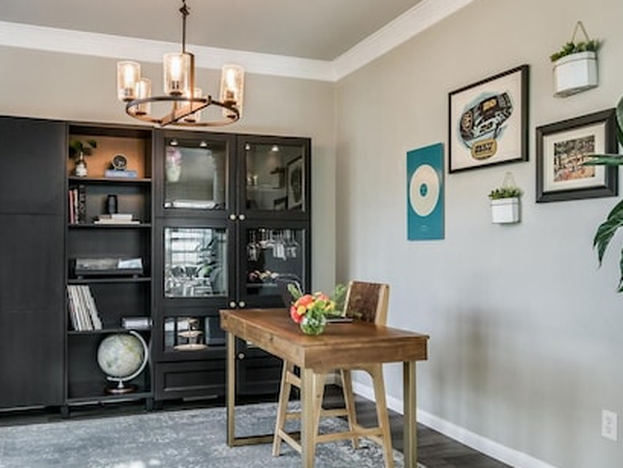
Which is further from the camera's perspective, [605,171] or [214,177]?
[214,177]

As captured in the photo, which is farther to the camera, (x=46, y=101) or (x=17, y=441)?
(x=46, y=101)

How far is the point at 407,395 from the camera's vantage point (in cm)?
265

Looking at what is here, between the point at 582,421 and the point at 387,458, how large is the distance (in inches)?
36.9

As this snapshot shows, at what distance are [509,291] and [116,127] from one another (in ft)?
9.53

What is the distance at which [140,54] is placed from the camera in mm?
4764

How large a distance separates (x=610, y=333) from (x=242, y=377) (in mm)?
2717

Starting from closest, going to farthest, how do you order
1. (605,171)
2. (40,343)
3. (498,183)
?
1. (605,171)
2. (498,183)
3. (40,343)

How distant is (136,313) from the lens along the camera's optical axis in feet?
15.6

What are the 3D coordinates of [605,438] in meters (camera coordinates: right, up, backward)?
(1.31, -0.91, -2.79)

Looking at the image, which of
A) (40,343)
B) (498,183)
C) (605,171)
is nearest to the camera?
(605,171)

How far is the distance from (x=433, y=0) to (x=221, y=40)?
166cm

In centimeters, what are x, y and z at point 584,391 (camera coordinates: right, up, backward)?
(126, -73, -290)

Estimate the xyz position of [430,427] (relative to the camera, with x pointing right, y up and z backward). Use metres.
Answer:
(0.77, -1.26, -4.04)

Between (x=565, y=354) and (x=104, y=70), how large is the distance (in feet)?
12.3

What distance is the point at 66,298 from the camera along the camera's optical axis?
4.24 metres

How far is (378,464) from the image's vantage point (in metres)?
3.24

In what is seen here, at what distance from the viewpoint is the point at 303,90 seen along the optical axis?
5348 mm

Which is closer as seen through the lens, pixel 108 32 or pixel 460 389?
pixel 460 389

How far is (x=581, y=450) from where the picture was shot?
115 inches

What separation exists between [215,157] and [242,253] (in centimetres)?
77

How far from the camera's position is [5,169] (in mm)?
4069

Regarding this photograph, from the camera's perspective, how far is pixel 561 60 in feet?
9.70
